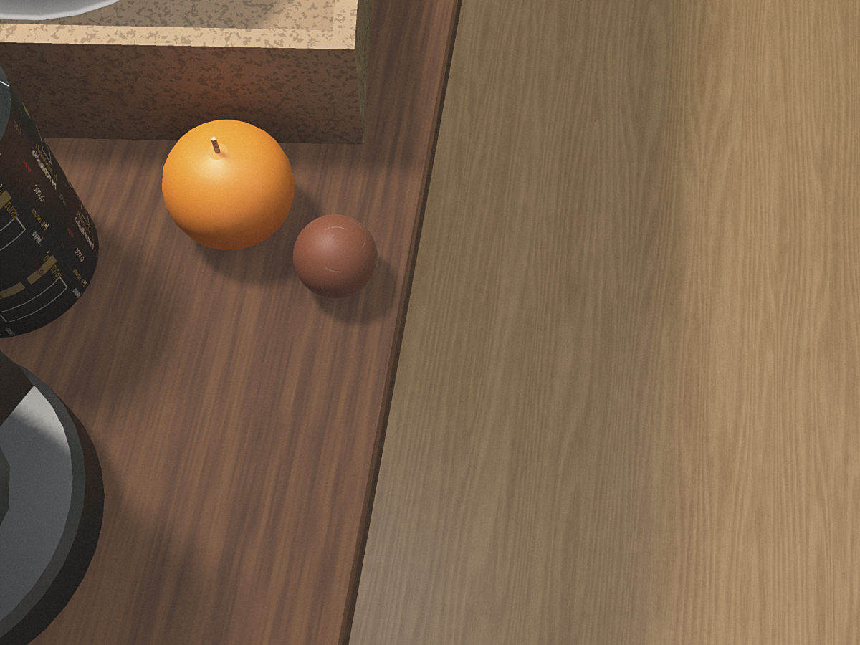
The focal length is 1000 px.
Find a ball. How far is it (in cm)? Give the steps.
Pixel: (335, 256)
Endpoints: (293, 256), (377, 256)
Apparent span = 377 - 293 = 84 px
Actual span ~ 3.9 cm
Depth = focal length * actual span / apparent span = 1000 * 3.9 / 84 = 46.4 cm
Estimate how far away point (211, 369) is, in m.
0.471
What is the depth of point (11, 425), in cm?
42.3
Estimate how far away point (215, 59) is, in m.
0.465
